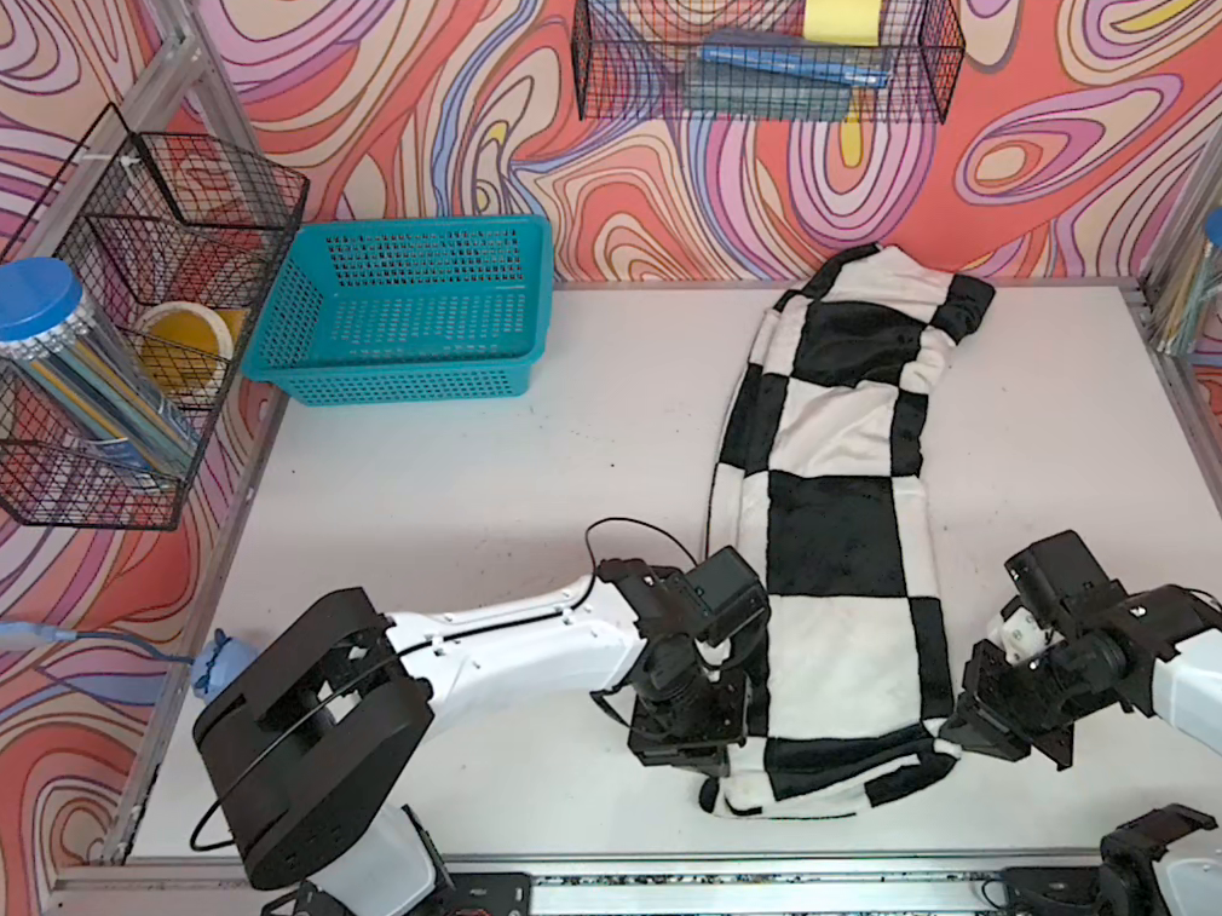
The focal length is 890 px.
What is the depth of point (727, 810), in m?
0.780
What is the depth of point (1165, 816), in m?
0.689
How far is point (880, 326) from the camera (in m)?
1.142
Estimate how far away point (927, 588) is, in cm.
93.7
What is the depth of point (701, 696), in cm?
71.4
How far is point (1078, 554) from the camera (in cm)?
69.3
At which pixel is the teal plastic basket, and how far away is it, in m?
(472, 317), 1.194 m
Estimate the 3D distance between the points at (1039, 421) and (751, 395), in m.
0.353
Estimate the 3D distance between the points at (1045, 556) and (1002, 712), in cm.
13.8
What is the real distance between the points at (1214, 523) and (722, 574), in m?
0.641
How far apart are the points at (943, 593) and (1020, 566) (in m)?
0.236
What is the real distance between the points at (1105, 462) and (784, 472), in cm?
38.1
